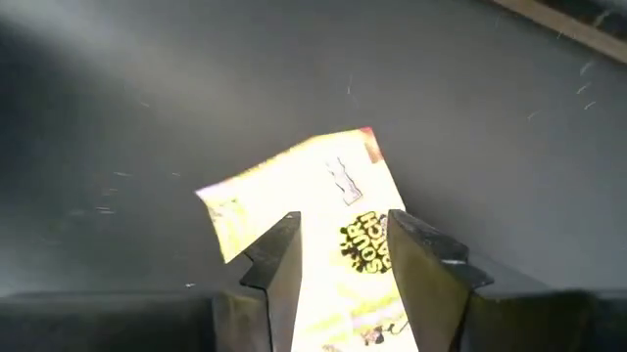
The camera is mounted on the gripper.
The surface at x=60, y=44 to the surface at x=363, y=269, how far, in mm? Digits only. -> 180
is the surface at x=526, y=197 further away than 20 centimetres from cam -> no
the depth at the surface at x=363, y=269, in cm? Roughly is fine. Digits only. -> 12
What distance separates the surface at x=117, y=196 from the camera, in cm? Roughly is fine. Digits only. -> 15
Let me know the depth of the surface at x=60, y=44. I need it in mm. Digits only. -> 155
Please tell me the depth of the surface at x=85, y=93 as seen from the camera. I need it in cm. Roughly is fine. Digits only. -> 15
